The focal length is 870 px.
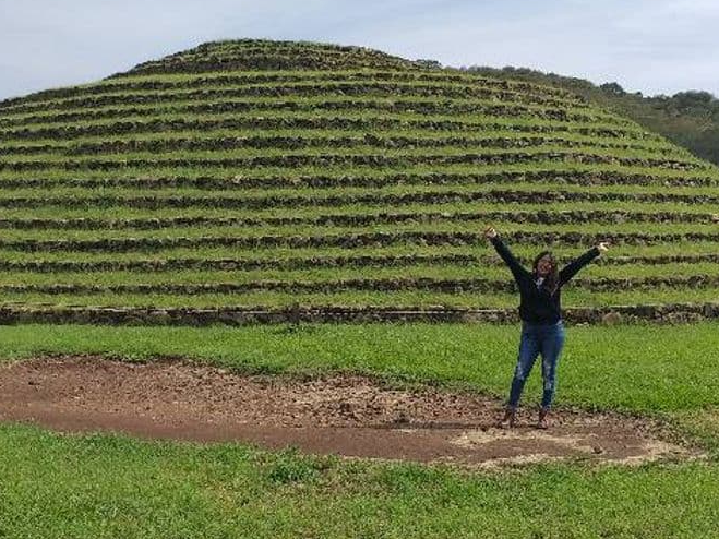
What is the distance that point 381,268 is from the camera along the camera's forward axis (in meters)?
21.3

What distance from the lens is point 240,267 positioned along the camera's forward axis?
21277 mm

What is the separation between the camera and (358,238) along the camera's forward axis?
22.2 meters

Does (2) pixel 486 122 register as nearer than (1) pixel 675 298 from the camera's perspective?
No

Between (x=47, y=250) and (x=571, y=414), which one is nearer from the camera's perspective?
(x=571, y=414)

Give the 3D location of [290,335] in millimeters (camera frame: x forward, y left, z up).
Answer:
(17141, 1368, -1302)

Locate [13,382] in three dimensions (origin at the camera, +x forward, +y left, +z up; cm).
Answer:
(1325, 543, -177)

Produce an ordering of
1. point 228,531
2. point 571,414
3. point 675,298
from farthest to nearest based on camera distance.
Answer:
1. point 675,298
2. point 571,414
3. point 228,531

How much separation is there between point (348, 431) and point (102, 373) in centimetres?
559

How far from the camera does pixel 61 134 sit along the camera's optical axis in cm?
2766

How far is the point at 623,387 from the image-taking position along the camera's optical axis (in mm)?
12364

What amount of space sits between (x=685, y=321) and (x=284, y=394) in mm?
11286

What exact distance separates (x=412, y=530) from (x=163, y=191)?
1888cm

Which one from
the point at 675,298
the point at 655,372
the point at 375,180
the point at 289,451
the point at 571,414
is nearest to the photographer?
the point at 289,451

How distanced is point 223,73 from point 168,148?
6184 millimetres

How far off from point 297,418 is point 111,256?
1221cm

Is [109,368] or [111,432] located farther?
[109,368]

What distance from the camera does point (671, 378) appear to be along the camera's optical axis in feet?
42.6

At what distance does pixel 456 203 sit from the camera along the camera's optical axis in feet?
79.1

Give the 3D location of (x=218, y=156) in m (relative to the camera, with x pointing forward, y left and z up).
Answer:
(25.63, 4.18, 3.34)

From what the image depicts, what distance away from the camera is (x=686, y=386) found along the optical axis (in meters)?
12.5

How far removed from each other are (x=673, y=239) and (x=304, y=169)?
10.1m

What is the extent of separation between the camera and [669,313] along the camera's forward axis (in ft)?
66.1
